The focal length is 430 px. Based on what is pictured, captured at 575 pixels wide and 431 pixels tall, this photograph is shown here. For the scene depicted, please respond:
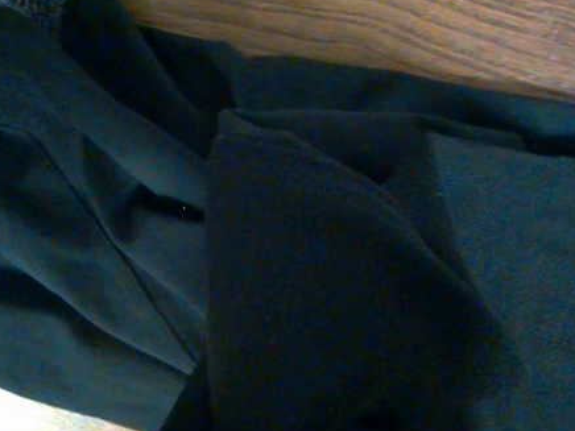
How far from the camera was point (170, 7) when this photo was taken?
0.627 feet

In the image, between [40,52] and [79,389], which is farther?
[79,389]

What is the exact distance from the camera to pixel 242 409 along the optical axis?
71 millimetres

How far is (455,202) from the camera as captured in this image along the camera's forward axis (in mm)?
169

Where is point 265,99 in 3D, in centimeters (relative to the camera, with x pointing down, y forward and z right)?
(-4.9, 18.0, -1.0)

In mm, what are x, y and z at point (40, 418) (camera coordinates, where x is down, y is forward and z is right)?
(120, 234, -146)

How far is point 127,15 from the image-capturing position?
0.187m

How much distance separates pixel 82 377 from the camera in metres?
0.195

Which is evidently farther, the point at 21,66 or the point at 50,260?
the point at 50,260

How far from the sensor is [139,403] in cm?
19.3

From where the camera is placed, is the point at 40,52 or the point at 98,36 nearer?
the point at 40,52

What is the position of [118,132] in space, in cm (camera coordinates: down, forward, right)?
(-3.4, 16.7, -6.9)

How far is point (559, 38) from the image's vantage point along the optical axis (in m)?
0.168

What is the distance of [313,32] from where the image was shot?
18.2 centimetres

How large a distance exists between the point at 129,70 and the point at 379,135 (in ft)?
0.364

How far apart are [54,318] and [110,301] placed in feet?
0.118

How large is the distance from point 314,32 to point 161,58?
6.8cm

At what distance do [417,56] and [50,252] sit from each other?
7.01 inches

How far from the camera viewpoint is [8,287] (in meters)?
0.200

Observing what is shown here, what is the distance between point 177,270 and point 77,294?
0.170 feet

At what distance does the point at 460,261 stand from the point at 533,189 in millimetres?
38
